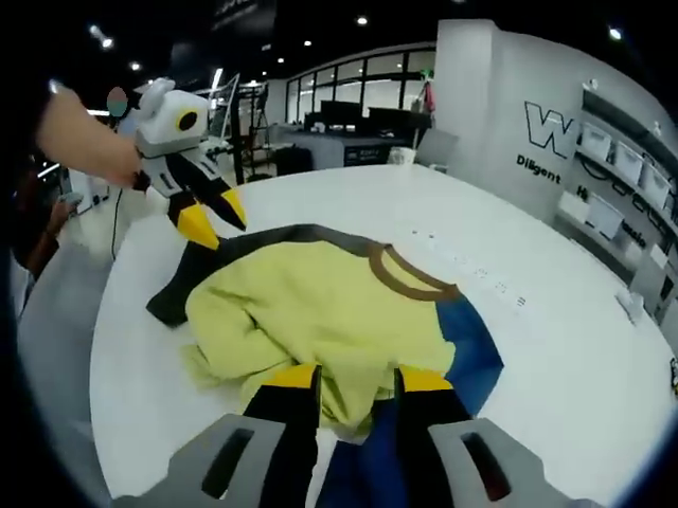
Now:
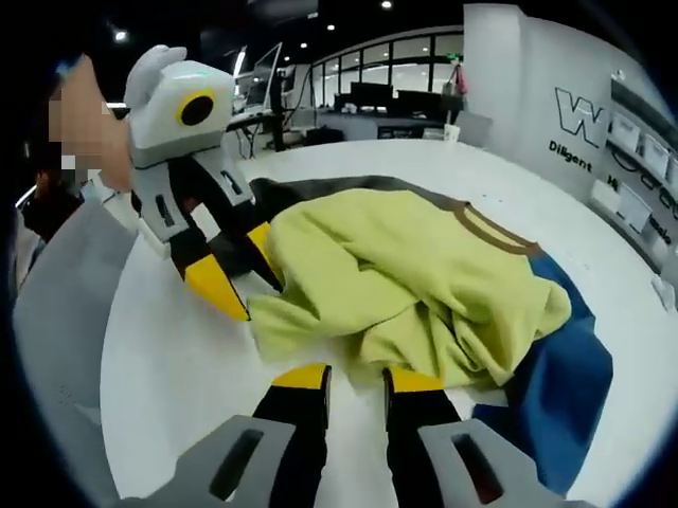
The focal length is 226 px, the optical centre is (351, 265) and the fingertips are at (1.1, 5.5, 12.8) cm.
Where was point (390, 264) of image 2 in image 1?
[272, 327]
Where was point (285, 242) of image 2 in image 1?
[192, 317]
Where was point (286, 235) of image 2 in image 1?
[193, 311]
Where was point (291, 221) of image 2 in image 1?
[199, 298]
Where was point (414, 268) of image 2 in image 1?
[292, 328]
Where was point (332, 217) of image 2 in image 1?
[236, 288]
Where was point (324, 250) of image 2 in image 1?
[220, 318]
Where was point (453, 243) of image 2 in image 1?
[354, 294]
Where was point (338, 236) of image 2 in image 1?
[242, 299]
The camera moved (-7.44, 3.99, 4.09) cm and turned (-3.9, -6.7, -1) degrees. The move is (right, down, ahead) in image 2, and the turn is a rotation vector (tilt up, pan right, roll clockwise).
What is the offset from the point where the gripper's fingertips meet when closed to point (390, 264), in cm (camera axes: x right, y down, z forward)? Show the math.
In image 1: (272, 327)
Lens distortion: too large to triangulate
Estimated depth ≈ 14.6 cm
Right of the camera = (x - centre x) · depth / focal length = (390 - 351) · 14.6 / 226 = 2.5 cm
Down from the camera = (y - centre y) · depth / focal length = (264 - 265) · 14.6 / 226 = -0.1 cm
Offset = (right, down, depth) - fingertips = (2.5, -0.1, 14.6) - (1.1, 5.5, 12.8) = (1.4, -5.6, 1.8) cm
Would closing now pinch that exact spot? no
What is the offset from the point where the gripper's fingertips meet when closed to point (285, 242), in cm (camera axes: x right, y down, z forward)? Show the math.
In image 1: (192, 317)
Lens distortion: too large to triangulate
Estimated depth ≈ 13.4 cm
Right of the camera ≈ -4.1 cm
Down from the camera ≈ -1.4 cm
Offset = (right, down, depth) - fingertips = (-4.1, -1.4, 13.4) - (1.1, 5.5, 12.8) = (-5.2, -6.9, 0.6) cm
Would closing now pinch that exact spot? no
